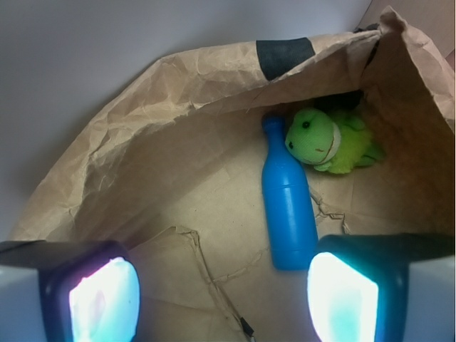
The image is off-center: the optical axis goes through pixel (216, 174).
Input: Find the green plush toy in the camera frame (x right, y down, z forward) and report its coordinates in millimetres.
Output: (76, -19, 146)
Input: Tell me the coordinates of the blue bottle in the camera's frame of reference, where the axes are x right, y down, z forward, in millimetres.
Output: (50, 36, 155)
